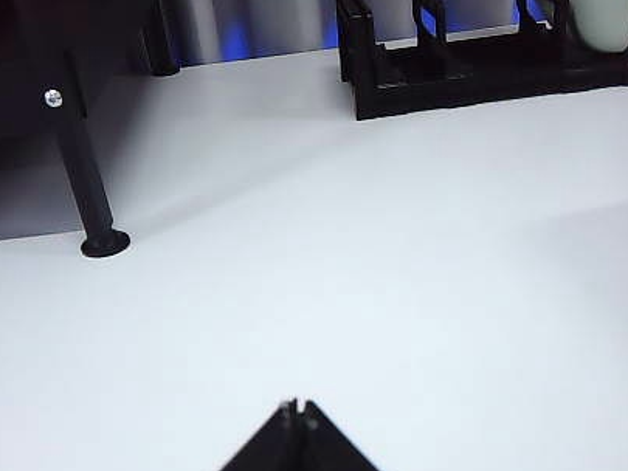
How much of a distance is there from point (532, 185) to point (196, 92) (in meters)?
0.349

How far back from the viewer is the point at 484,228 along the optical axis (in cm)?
39.9

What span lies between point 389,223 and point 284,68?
33.6 centimetres

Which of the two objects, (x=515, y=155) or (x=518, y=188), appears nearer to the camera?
(x=518, y=188)

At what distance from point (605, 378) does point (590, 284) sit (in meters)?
0.069

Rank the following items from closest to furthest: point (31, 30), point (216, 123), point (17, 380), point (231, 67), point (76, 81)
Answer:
point (17, 380) → point (31, 30) → point (76, 81) → point (216, 123) → point (231, 67)

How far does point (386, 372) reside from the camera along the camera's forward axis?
11.83 inches

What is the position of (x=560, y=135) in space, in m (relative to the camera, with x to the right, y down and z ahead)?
(0.170, -0.069, 0.497)

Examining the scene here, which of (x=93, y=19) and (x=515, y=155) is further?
(x=515, y=155)

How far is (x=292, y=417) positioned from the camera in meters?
0.119

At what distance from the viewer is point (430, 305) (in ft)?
1.115

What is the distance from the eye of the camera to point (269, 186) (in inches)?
18.64

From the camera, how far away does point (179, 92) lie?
67.1 centimetres

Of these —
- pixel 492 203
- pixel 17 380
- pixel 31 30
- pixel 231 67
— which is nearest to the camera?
pixel 17 380

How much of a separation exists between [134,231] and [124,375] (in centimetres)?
14.1

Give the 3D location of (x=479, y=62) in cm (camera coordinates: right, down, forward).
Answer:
(13.4, -14.0, 58.7)

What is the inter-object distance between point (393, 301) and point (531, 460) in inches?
4.42

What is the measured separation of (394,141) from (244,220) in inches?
5.68

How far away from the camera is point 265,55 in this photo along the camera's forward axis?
2.495ft

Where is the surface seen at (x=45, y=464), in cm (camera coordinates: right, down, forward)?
(-10.6, 9.0, 27.1)

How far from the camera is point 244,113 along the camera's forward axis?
0.600 meters

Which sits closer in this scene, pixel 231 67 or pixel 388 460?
pixel 388 460

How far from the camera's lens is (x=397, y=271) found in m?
0.369
